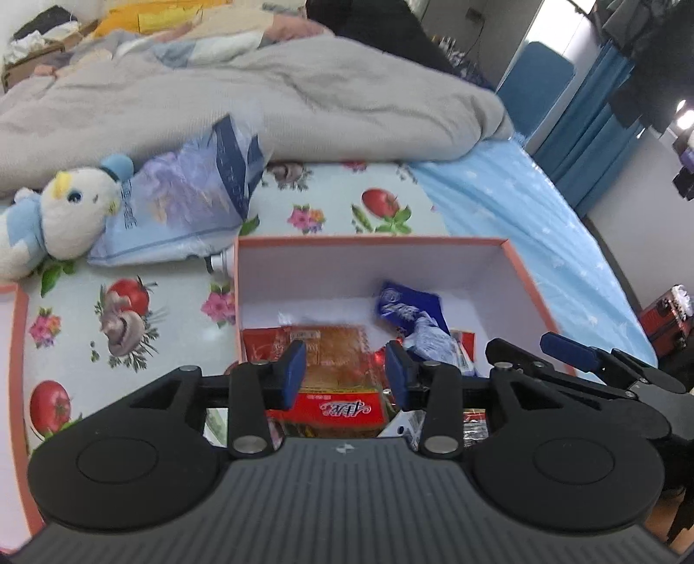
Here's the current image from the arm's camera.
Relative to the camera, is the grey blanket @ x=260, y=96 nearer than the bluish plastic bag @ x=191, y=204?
No.
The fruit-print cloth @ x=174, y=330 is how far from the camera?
0.332 metres.
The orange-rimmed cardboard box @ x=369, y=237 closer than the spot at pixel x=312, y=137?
Yes.
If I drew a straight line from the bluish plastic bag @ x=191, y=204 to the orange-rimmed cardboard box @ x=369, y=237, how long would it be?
0.204 metres.
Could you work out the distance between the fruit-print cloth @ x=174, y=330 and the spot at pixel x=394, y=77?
0.736 metres.
